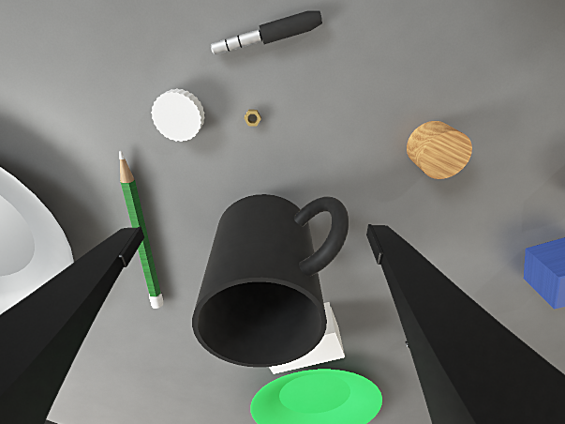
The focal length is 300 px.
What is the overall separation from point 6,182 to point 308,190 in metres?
0.21

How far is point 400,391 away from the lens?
15.04 inches

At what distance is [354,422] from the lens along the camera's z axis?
1.268 ft

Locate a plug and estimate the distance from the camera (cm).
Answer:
(271, 32), 17.0 cm

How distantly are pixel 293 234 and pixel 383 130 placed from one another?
0.313 ft

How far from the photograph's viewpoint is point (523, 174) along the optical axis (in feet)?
0.76

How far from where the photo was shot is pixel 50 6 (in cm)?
17.0

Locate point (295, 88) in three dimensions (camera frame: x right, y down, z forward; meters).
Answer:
(0.008, -0.079, 0.195)

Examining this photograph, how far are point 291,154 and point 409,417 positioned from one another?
417 mm

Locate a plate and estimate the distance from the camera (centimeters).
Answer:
(316, 403), 38.3 centimeters

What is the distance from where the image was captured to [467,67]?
191mm

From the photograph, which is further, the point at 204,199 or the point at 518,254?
the point at 518,254

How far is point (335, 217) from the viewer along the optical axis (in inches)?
6.92

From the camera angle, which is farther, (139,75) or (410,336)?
(139,75)

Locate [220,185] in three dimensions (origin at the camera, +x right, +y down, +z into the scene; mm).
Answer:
(-46, -20, 228)

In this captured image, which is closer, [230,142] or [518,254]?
[230,142]

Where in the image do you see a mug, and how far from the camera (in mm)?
(266, 255), 170 mm

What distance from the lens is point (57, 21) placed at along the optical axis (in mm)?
173

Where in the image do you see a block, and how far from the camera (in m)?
[557,271], 0.240 m

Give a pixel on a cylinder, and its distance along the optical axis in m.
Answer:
[438, 149], 0.193 m

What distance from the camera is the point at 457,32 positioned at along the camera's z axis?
181mm

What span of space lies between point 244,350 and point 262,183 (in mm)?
116

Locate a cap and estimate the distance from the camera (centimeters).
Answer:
(178, 114), 19.0 centimeters
